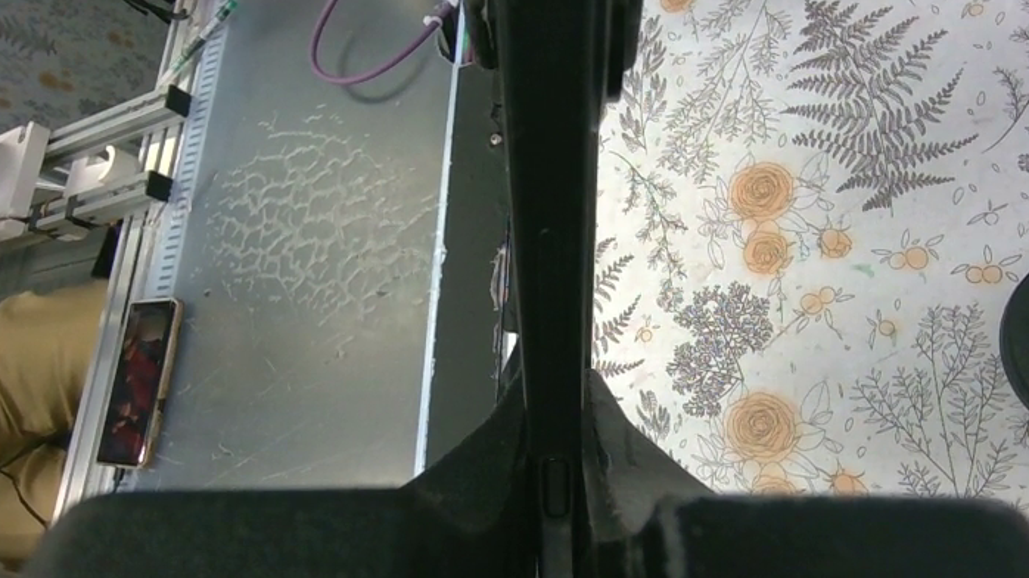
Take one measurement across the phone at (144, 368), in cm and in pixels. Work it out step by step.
True size: about 16.2 cm
Endpoints: (121, 467), (160, 301)
Size in pixels = sqrt((160 - 121)^2 + (467 - 301)^2) = 171 px
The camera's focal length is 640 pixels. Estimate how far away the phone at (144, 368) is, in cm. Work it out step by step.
Distance = focal length * true size / size in pixels = 640 * 16.2 / 171 = 60.6 cm
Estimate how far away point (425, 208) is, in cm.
52.4
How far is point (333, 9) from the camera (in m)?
0.656
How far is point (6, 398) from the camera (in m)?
0.839
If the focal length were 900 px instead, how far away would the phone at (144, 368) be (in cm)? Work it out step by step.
Distance = focal length * true size / size in pixels = 900 * 16.2 / 171 = 85.3 cm
